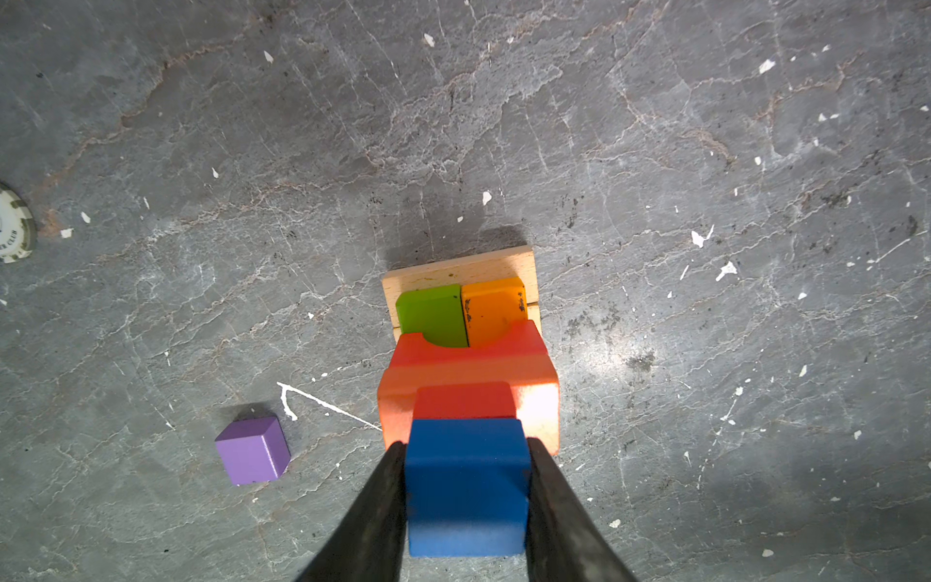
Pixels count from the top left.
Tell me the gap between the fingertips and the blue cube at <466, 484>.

1.7 centimeters in a straight line.

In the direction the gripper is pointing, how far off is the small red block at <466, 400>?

I'd say 1.0 centimeters.

